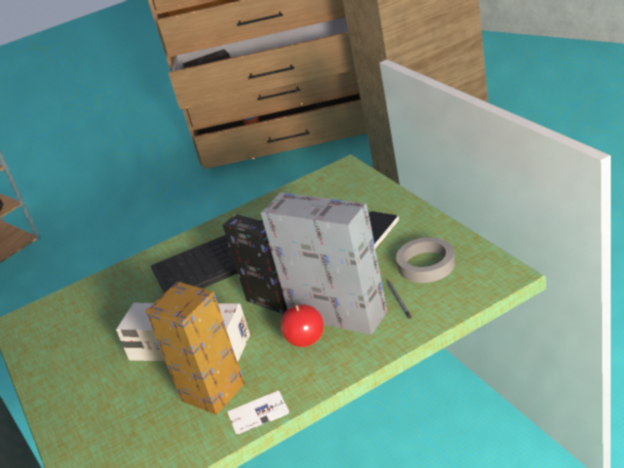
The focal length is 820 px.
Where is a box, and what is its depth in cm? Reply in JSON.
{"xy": [327, 258], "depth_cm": 131.0}
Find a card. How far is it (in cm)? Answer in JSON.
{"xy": [257, 412], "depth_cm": 126.9}
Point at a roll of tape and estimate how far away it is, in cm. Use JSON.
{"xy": [427, 271], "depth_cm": 143.6}
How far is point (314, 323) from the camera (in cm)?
134.0
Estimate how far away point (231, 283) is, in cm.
156.6
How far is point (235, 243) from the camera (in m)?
1.422
